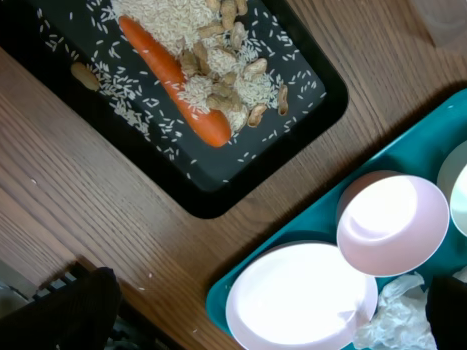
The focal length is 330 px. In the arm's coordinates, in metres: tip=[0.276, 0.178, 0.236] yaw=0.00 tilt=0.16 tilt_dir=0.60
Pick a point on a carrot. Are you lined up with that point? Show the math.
Carrot: at (211, 128)
Spot straight below the gripper: (240, 118)
Error right in the picture ≈ -0.027 m
Error up in the picture ≈ -0.004 m
Picture right, in the arm's axes = (cos(yaw), sin(yaw)) = (cos(0.00), sin(0.00)) = (1.000, 0.000)
Picture up, in the arm's axes = (-sin(yaw), cos(yaw)) = (0.000, 1.000)
Move = error right · picture right + error up · picture up = -0.027 · (1.000, 0.000) + (-0.004) · (0.000, 1.000) = (-0.027, -0.004) m
Goal = tip + move = (0.276, 0.178) + (-0.027, -0.004) = (0.249, 0.174) m
Distance to move = √((-0.027)² + (-0.004)²) = 0.027 m
Lined up (within 0.02 m)? 0.027 ≥ 0.02, so no
